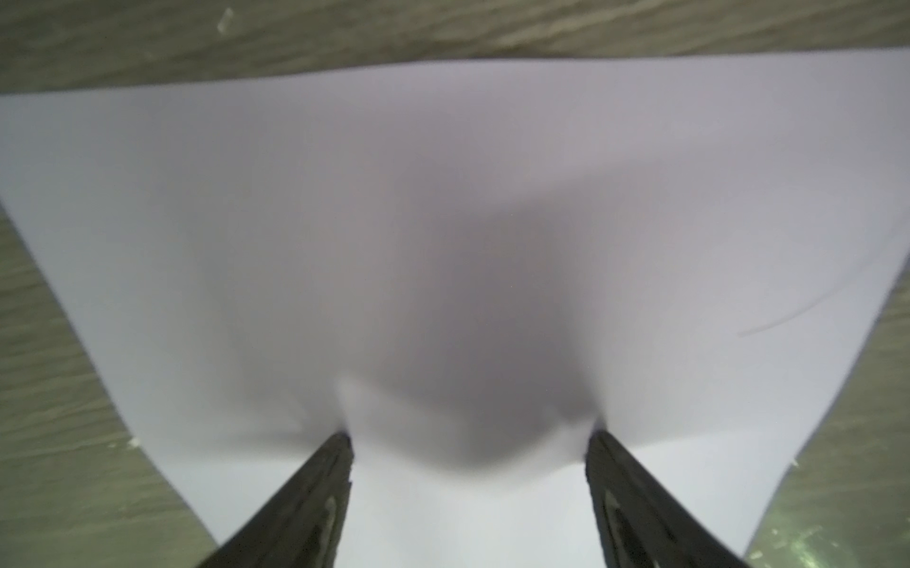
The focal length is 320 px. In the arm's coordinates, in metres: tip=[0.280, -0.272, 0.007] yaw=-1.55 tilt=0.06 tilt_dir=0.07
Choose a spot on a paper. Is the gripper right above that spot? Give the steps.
Paper: pixel (450, 259)
Where the gripper would land: (462, 454)
Offset right in the picture ≈ -0.002 m
Offset up in the picture ≈ 0.059 m
Picture right, in the arm's axes = (cos(yaw), sin(yaw)) = (cos(-1.55), sin(-1.55)) = (0.021, -1.000)
Picture up, in the arm's axes = (-sin(yaw), cos(yaw)) = (1.000, 0.021)
Move = offset right × picture right + offset up × picture up = -0.002 × (0.021, -1.000) + 0.059 × (1.000, 0.021) = (0.059, 0.003) m
Target = tip + move = (0.280, -0.272) + (0.059, 0.003) = (0.339, -0.269) m
Length of the move = √(0.059² + 0.003²) = 0.059 m
Lined up (within 0.02 m)? 0.059 ≥ 0.02, so no
